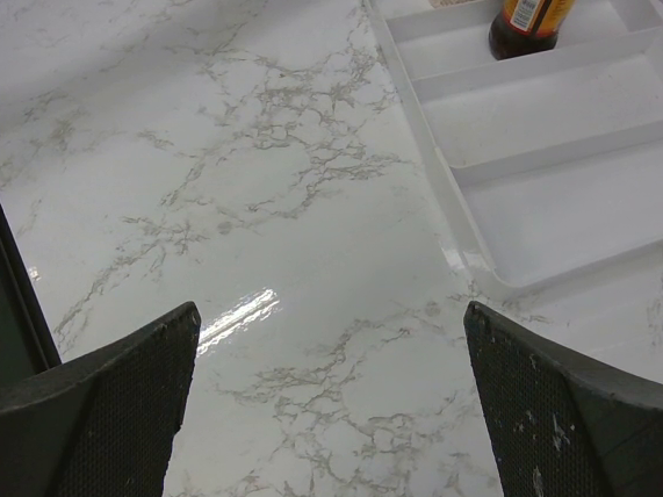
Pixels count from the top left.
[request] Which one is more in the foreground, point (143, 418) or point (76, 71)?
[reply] Point (143, 418).
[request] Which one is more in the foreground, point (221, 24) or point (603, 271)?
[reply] Point (603, 271).
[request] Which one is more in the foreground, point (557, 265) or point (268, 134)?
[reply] Point (557, 265).
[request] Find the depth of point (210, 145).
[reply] 440 mm.
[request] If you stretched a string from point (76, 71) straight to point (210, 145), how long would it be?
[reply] 182 mm.
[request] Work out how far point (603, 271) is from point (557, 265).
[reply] 39 mm.
